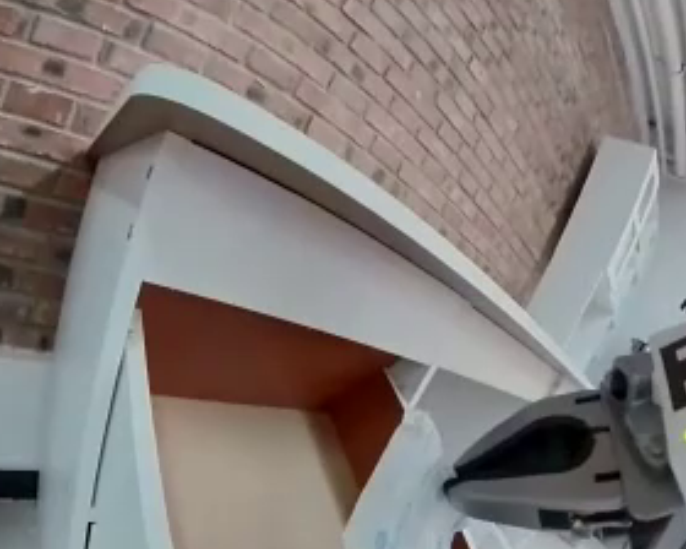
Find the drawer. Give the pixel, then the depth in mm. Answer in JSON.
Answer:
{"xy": [236, 488], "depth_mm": 269}

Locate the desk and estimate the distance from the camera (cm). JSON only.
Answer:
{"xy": [322, 231], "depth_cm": 25.3}

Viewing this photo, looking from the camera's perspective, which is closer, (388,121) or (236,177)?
(236,177)

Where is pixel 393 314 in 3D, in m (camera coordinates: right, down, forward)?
(0.044, 0.034, 0.324)

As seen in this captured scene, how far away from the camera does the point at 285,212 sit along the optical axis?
0.23 m

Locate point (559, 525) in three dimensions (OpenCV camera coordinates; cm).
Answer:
(12.5, 12.4, 15.6)

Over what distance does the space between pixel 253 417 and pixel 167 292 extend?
185 mm

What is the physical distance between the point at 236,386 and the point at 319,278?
15.0 centimetres

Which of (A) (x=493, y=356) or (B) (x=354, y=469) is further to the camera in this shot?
(A) (x=493, y=356)

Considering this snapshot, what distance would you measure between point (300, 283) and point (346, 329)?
6.5cm

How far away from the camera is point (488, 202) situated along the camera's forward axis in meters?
1.40

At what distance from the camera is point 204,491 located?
0.25 m

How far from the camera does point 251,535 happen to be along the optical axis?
241 mm

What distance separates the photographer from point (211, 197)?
20.3 centimetres

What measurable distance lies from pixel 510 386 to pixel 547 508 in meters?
0.46

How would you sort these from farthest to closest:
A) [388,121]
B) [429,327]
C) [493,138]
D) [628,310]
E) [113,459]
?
[628,310], [493,138], [388,121], [429,327], [113,459]

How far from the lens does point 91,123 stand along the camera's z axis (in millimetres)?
573

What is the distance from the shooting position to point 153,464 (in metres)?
0.15

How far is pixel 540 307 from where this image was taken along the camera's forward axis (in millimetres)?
1707

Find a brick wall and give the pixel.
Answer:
[251,8]
